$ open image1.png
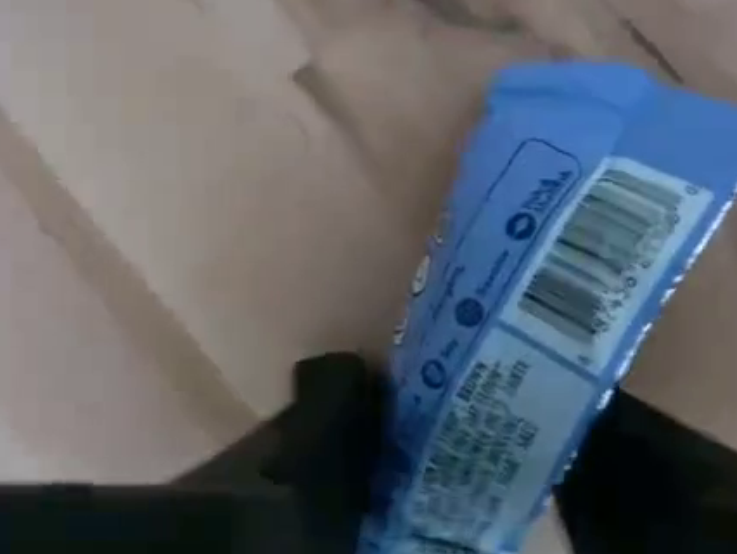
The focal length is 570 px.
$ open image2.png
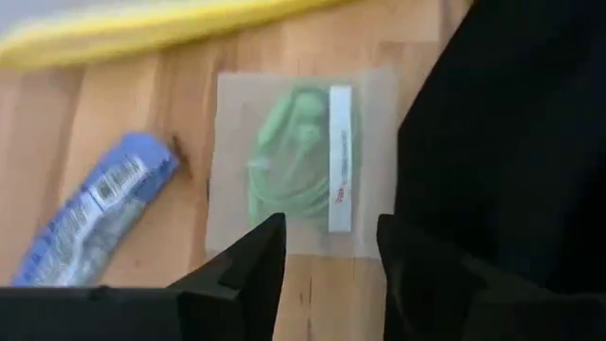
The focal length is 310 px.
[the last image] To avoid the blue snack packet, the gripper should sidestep right.
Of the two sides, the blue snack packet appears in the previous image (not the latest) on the right.
